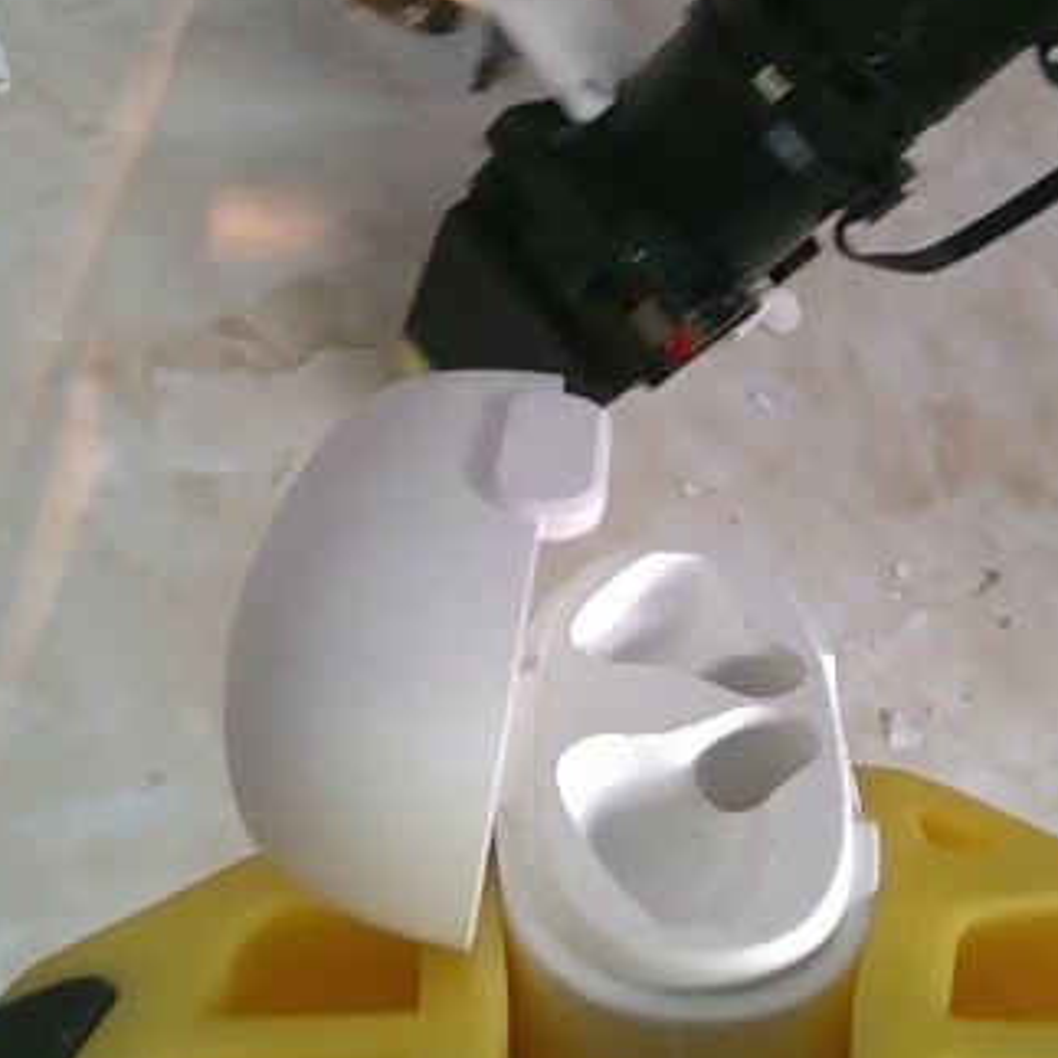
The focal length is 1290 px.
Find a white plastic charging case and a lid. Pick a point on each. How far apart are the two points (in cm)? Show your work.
White plastic charging case: at (660, 761), depth ≈ 7.2 cm
Lid: at (388, 581), depth ≈ 6.5 cm
Gap across the image ≈ 1.8 cm
Depth gap = 7.2 − 6.5 = 0.7 cm
Straight-line distance = √(gap across the image² + depth gap²) = √(1.8² + 0.7²) = 1.9 cm
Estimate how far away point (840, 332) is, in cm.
47.5
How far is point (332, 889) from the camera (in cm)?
6.3
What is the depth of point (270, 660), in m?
0.06
